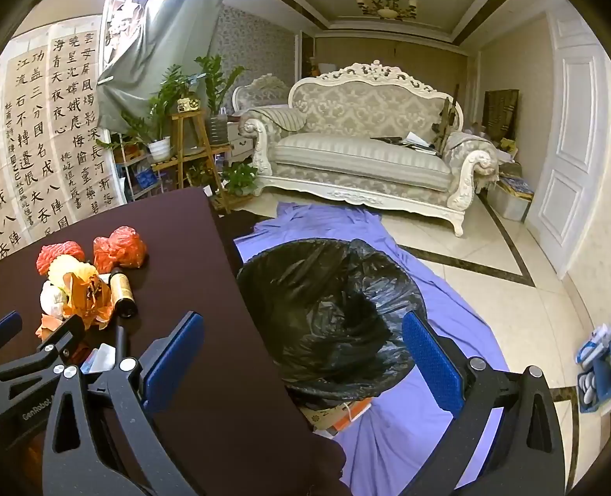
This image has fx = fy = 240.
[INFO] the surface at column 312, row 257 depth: 41.5 cm.
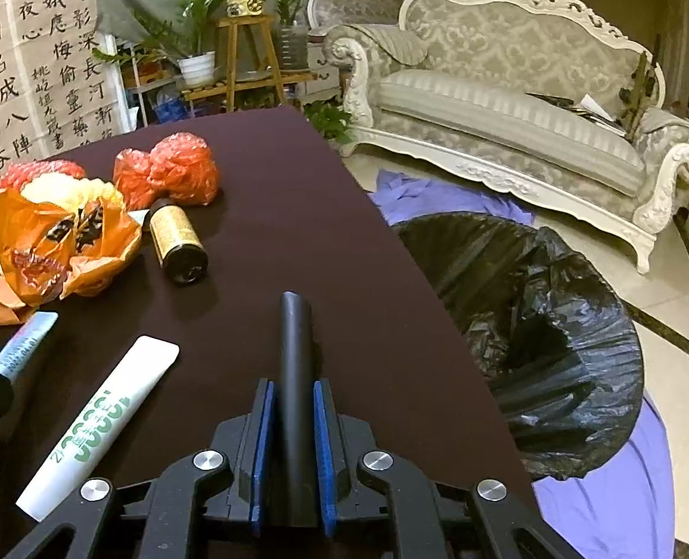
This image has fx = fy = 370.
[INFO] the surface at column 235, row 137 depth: 34.4 cm.
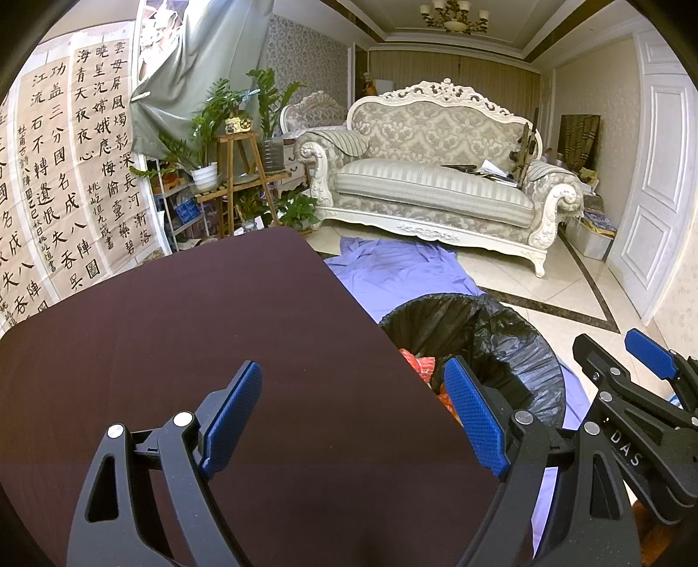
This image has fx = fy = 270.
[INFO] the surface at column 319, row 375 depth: 19.9 cm.
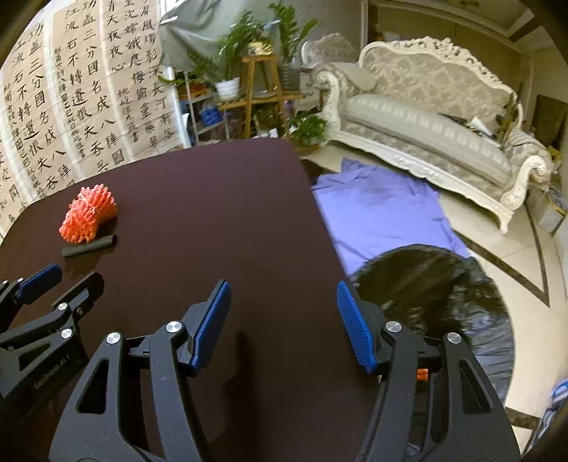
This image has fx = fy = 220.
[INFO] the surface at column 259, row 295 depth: 14.1 cm.
